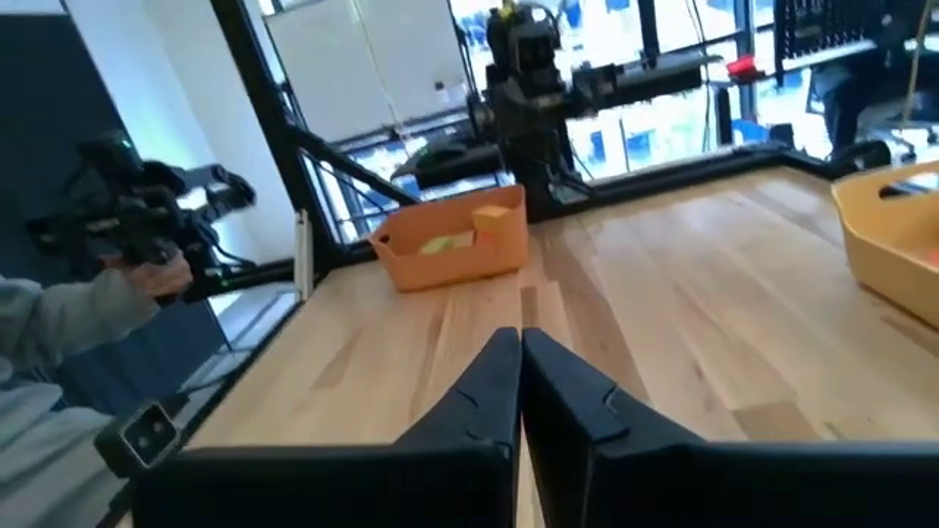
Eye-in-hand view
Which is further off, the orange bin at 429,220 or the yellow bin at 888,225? The orange bin.
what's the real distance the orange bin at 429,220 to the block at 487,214 11.4 cm.
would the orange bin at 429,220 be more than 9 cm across Yes.
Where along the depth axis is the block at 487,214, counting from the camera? 63.2 cm.
